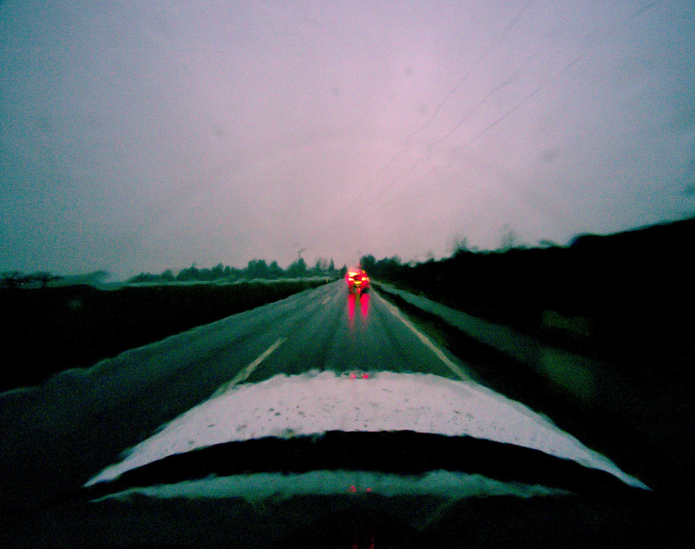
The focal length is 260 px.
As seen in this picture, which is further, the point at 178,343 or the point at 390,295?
the point at 390,295

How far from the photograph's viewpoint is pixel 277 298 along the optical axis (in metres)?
20.3

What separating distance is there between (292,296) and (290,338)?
15.2 metres

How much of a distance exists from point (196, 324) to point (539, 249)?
84.1 feet

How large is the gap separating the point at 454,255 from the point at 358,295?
26649 mm

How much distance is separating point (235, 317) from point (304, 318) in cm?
366

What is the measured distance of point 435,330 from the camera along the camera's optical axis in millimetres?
7474

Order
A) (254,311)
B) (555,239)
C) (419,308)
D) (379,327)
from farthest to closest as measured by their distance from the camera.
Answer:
1. (555,239)
2. (254,311)
3. (419,308)
4. (379,327)

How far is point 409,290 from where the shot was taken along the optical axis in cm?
2593

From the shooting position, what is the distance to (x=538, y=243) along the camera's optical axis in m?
24.0

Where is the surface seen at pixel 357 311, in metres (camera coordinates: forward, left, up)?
(22.23, -0.41, -3.24)

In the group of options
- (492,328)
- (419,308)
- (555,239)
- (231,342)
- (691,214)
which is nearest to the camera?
(231,342)

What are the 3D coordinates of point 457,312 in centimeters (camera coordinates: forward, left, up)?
(1143, -463, -171)

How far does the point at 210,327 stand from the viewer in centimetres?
912

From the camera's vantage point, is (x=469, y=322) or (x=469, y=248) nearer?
(x=469, y=322)

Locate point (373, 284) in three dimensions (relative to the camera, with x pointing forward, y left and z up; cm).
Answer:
(2237, -184, -95)

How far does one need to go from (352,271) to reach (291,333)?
51.4ft

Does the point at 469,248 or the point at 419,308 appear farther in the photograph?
the point at 469,248

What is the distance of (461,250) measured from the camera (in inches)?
1739

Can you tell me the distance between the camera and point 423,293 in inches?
836

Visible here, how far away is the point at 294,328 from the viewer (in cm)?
760

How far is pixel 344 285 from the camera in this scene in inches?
880

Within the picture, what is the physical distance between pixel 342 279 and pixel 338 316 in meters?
12.9
